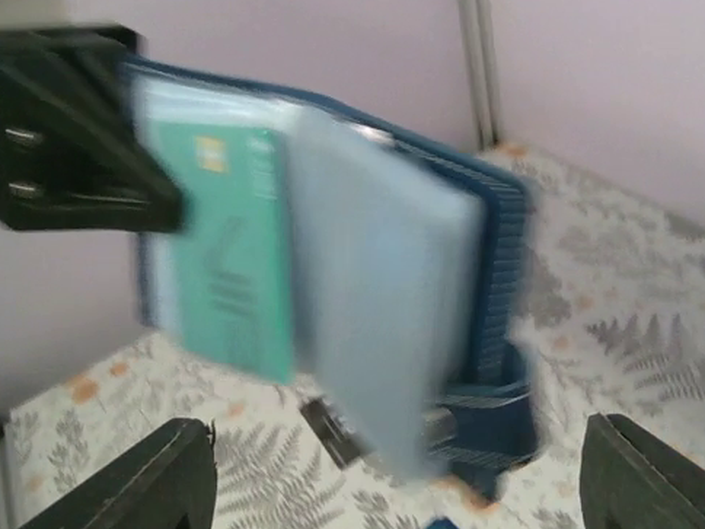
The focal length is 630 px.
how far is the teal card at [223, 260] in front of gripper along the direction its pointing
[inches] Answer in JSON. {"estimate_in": 4.2}
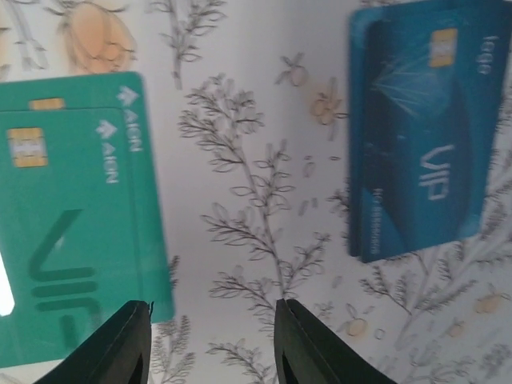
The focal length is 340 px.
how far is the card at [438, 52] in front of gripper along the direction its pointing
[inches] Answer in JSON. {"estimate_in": 1.9}
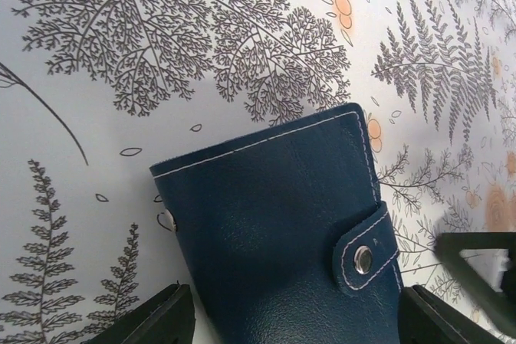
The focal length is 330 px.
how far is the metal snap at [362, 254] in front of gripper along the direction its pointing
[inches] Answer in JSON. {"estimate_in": 0.8}
